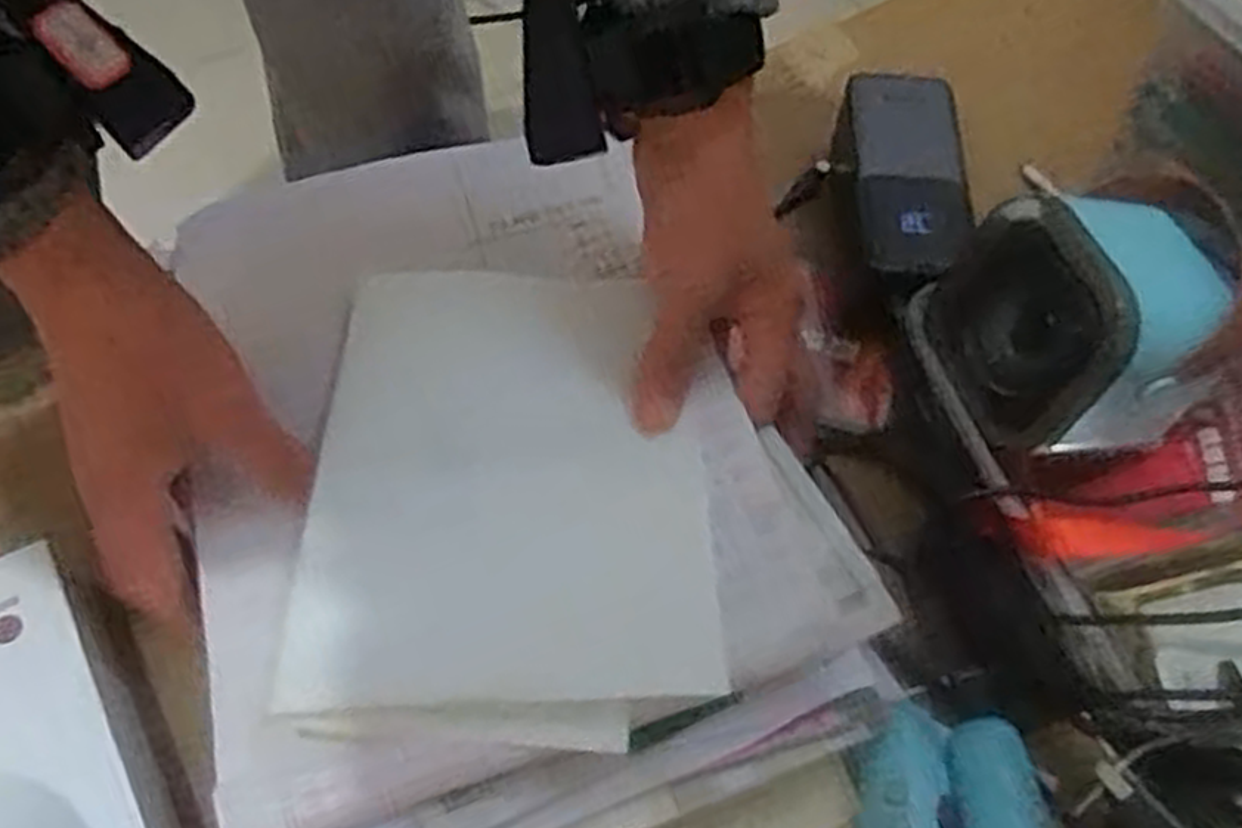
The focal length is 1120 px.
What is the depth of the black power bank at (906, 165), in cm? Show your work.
Opposite edges: (893, 73), (925, 281)
Physical size ≈ 10.0 cm
Apparent size = √((925 - 893)² + (281 - 73)²) = 210 px
Depth = focal length × physical size / apparent size = 1120 × 10.0 / 210 = 53.3 cm
